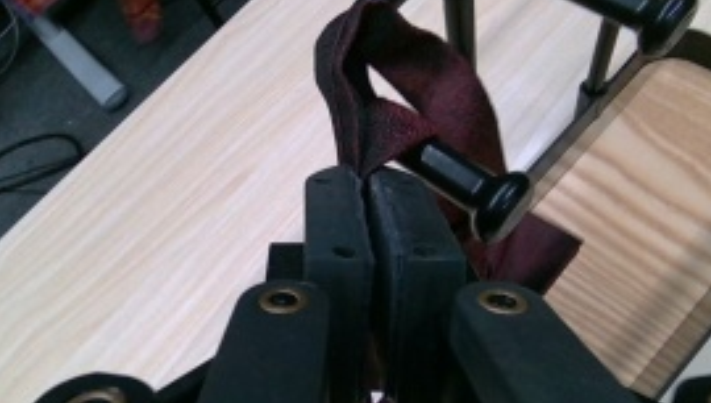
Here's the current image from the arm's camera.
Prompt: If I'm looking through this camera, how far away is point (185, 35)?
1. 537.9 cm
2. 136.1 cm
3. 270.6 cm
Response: 2.

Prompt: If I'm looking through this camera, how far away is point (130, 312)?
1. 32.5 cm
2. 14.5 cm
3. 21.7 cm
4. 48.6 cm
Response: 1.

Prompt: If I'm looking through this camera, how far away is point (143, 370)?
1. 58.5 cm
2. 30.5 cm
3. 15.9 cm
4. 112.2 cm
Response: 2.

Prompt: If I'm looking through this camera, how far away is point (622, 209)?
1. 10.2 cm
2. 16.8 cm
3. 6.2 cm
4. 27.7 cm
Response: 4.

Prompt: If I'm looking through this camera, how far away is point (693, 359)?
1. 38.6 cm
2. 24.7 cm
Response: 2.

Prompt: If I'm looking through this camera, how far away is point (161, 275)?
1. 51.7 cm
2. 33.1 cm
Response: 2.

